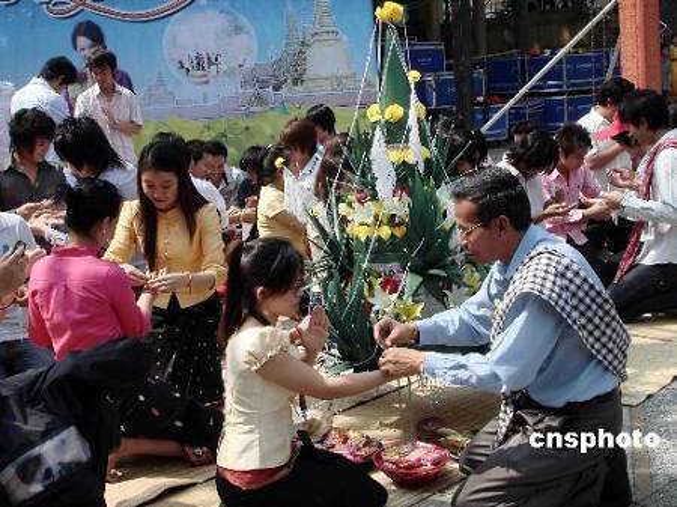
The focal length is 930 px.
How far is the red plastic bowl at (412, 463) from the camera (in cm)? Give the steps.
Endpoints: (378, 469), (450, 453)
Real size ≈ 29.7 cm
Apparent size = √((450 - 378)² + (469 - 453)²) = 74 px
Distance from the camera = focal length · real size / apparent size = 930 · 29.7 / 74 = 373.3 cm
